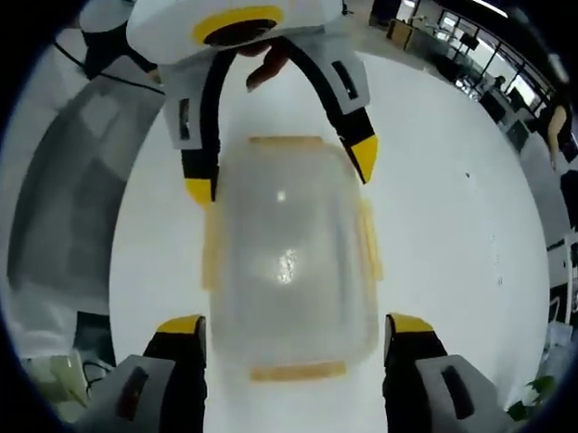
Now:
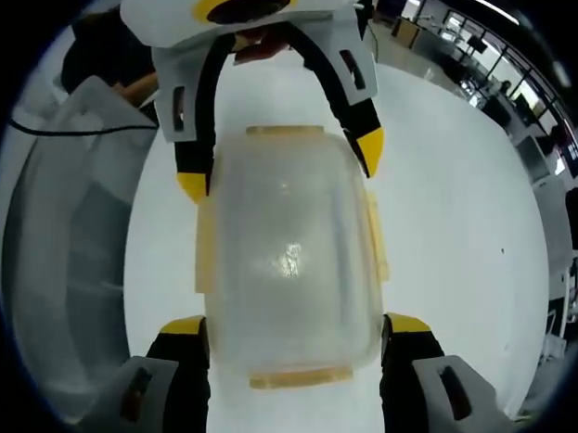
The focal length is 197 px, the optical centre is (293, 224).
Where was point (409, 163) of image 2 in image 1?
hidden
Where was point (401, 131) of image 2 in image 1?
hidden
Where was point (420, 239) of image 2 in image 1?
hidden
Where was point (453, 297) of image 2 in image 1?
[403, 189]
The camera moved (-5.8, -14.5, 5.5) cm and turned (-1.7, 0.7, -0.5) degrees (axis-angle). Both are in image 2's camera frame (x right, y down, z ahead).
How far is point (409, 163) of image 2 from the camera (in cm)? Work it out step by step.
Same point in image 1: hidden, so can't triangulate
Depth by eye ≈ 23.0 cm
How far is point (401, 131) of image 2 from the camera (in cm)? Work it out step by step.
Same point in image 1: hidden, so can't triangulate
Depth by eye ≈ 25.1 cm
